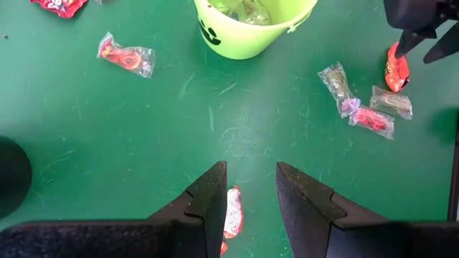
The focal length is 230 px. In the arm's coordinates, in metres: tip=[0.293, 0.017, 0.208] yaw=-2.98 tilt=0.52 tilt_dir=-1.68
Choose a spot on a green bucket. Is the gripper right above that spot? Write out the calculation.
Green bucket: pixel (238, 39)
Going straight down, the gripper lands at: (216, 168)
Gap right in the image ≈ 0.017 m
Gap up in the image ≈ 0.141 m
Image right, in the arm's axes = (cos(yaw), sin(yaw)) = (cos(-2.98), sin(-2.98)) = (-0.987, -0.161)
Image up, in the arm's axes = (-sin(yaw), cos(yaw)) = (0.161, -0.987)
Move = gap right · image right + gap up · image up = 0.017 · (-0.987, -0.161) + 0.141 · (0.161, -0.987) = (0.006, -0.142) m
Goal = tip + move = (0.293, 0.017) + (0.006, -0.142) = (0.299, -0.125) m
Length of the move = √(0.006² + (-0.142)²) = 0.142 m
Lined up (within 0.02 m)? 0.142 ≥ 0.02, so no
